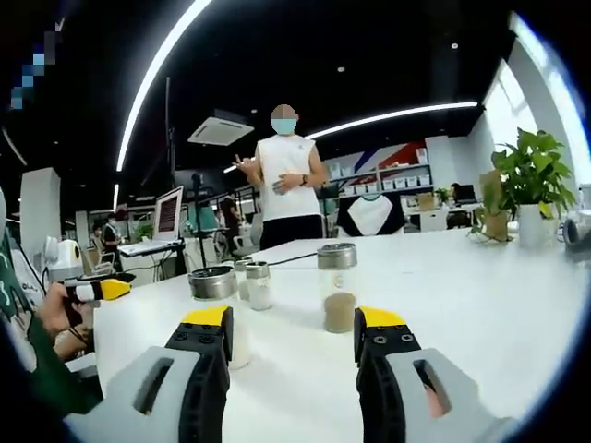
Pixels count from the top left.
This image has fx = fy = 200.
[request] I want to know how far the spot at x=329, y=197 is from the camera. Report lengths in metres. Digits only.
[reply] 4.00
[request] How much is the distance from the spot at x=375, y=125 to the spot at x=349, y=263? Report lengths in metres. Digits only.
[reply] 4.77
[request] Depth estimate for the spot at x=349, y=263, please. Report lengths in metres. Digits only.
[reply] 0.24
